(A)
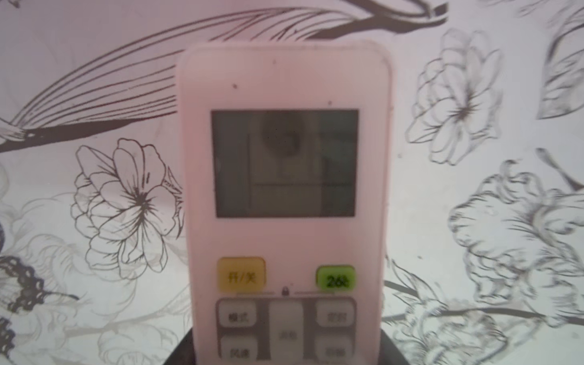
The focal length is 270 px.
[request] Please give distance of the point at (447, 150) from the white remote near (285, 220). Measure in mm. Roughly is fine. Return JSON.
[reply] {"answer_mm": 127}
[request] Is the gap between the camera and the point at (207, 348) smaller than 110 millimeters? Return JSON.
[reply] {"answer": true}
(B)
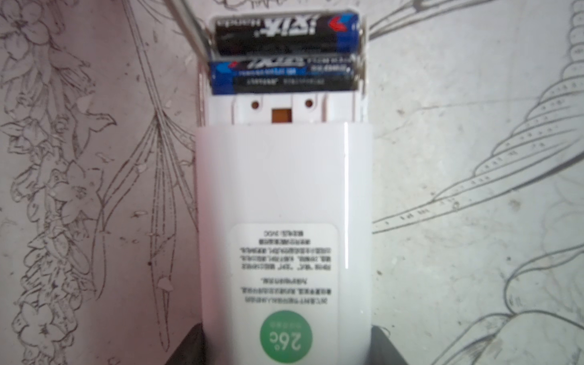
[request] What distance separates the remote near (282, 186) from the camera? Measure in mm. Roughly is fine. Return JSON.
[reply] {"answer_mm": 77}
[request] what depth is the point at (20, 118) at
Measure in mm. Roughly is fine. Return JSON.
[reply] {"answer_mm": 101}
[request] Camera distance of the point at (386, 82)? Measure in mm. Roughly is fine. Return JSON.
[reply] {"answer_mm": 93}
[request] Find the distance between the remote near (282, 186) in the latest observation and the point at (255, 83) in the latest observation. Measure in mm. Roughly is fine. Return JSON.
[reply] {"answer_mm": 29}
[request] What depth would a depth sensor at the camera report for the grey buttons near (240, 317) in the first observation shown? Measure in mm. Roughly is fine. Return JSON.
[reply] {"answer_mm": 67}
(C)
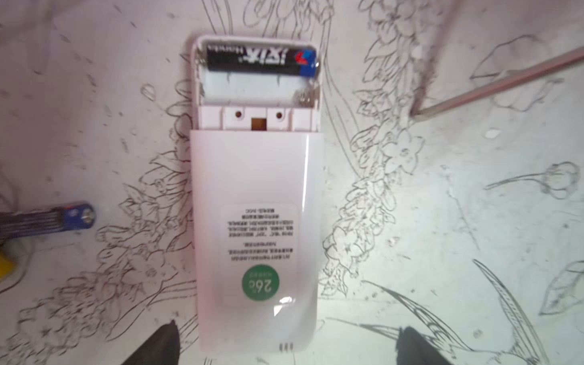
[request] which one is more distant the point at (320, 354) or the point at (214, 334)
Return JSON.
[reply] {"answer": "point at (320, 354)"}
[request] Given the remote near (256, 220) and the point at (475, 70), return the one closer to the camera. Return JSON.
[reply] {"answer": "remote near (256, 220)"}
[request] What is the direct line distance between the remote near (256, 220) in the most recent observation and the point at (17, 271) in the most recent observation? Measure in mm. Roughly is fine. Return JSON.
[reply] {"answer_mm": 109}
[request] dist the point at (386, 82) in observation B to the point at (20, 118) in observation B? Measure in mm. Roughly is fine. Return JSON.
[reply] {"answer_mm": 135}
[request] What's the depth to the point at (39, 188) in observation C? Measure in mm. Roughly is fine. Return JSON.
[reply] {"answer_mm": 113}
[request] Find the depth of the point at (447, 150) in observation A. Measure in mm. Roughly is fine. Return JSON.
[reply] {"answer_mm": 152}
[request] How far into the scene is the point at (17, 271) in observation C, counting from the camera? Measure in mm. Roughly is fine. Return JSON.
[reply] {"answer_mm": 116}
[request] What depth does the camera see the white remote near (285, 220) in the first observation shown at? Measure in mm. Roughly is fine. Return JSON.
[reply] {"answer_mm": 63}
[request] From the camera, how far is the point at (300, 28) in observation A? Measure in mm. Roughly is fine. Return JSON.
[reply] {"answer_mm": 132}
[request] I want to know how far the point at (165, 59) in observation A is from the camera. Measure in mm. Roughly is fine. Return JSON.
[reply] {"answer_mm": 123}
